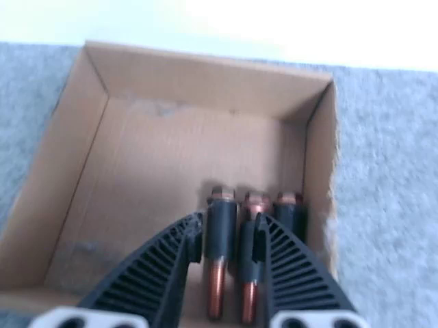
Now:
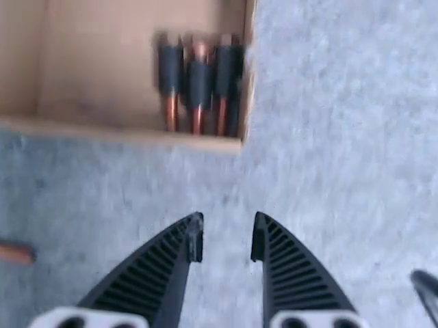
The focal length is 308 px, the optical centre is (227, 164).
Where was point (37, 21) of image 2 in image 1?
[75, 165]
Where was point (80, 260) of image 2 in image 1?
out of view
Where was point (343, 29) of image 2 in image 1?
[420, 193]
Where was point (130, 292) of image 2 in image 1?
on the gripper
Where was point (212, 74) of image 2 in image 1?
hidden
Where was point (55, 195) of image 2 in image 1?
out of view
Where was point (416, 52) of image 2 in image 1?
out of view
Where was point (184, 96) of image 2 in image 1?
[234, 265]
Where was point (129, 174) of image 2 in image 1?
out of view
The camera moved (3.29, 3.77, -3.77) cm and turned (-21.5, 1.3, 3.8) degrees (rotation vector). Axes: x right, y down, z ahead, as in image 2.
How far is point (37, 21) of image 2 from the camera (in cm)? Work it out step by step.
In image 1: (75, 165)
Lens distortion: small
With the camera's turn undone = (75, 165) rotated by (21.5, -1.3, -3.8) degrees = (52, 55)
Parallax in y = 55 − 21 = 34 px
Pixels from centre = 55 − 164 = -109 px
Depth = (focal length × move down − pixels from centre × move ahead) ÷ parallax = (308 × 3.77 − (-109) × (-3.77)) ÷ 34 = (1161.16 − 410.93) ÷ 34 = 750.23 ÷ 34 = 22.1 cm
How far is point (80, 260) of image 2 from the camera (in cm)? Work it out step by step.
In image 1: out of view, so can't triangulate
Estimated depth ≈ 23.2 cm
